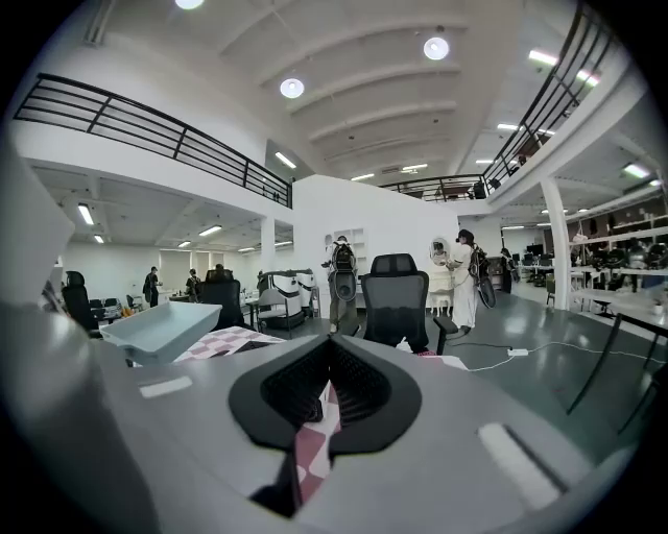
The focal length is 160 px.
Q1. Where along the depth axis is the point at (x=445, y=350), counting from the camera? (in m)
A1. The distance from the camera to the point at (x=445, y=350) is 1.56 metres.

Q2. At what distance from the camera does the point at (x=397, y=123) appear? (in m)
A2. The point at (x=397, y=123) is at a depth of 4.60 metres.

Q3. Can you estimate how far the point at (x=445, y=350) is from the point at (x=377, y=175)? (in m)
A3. distance from the point at (x=377, y=175) to the point at (x=445, y=350) is roughly 8.19 metres

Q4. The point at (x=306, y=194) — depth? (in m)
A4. The distance from the camera to the point at (x=306, y=194) is 4.16 metres.

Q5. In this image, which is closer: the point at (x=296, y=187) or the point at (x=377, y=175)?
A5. In the depth comparison of the point at (x=296, y=187) and the point at (x=377, y=175), the closer one is the point at (x=296, y=187).

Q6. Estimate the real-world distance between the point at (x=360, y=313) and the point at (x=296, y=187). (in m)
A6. Measured point to point, the point at (x=360, y=313) and the point at (x=296, y=187) are 3.87 metres apart.

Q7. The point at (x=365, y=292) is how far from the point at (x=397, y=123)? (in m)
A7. Measured in 3D, the distance from the point at (x=397, y=123) to the point at (x=365, y=292) is 6.84 metres.

